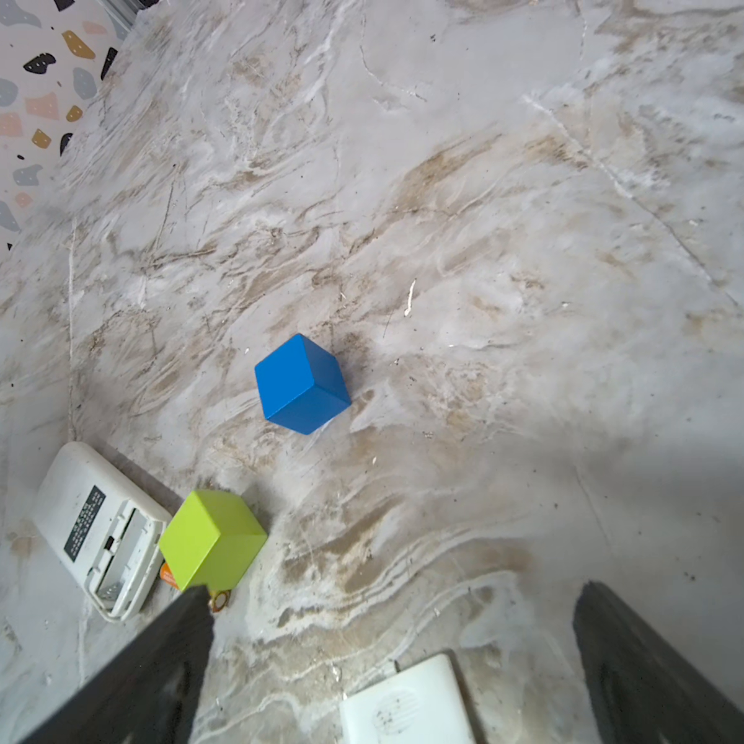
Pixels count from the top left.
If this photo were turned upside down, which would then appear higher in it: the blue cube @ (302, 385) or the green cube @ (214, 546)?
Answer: the green cube
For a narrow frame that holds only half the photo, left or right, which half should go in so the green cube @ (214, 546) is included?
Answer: left
